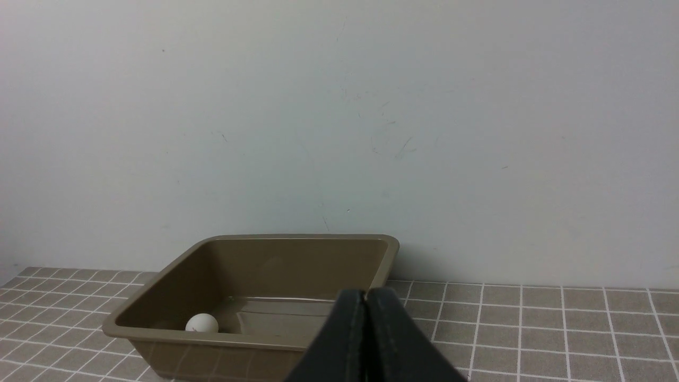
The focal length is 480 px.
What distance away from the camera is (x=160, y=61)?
64.4cm

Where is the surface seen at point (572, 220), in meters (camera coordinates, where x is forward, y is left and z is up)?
(0.570, -0.263, -0.025)

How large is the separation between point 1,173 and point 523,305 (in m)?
0.898

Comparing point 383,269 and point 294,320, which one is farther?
point 294,320

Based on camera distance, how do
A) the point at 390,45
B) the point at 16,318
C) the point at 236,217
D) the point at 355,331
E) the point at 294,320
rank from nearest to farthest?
the point at 355,331 → the point at 390,45 → the point at 294,320 → the point at 236,217 → the point at 16,318

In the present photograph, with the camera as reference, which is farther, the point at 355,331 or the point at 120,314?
the point at 120,314

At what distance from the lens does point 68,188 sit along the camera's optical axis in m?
0.826

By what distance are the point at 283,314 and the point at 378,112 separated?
30.4 centimetres

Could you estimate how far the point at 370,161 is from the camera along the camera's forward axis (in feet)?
2.021

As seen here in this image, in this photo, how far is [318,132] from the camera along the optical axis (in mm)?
619

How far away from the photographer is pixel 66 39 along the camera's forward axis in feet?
2.220

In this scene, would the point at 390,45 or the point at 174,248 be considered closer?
the point at 390,45

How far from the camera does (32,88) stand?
0.742 m

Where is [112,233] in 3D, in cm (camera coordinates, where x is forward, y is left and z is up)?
(84.6, 41.5, -5.9)

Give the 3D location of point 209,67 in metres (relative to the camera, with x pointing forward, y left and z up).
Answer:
(0.625, 0.182, 0.171)

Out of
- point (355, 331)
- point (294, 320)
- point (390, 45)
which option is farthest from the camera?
point (294, 320)

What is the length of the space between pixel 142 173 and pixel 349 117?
14.35 inches

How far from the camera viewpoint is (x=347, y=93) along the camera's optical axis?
0.581 metres

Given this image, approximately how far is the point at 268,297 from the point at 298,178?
18.4cm

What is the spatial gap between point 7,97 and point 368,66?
60.7 cm

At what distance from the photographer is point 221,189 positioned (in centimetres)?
71.7

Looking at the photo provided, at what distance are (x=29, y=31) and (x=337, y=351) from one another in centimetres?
80.5

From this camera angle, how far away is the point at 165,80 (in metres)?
0.656
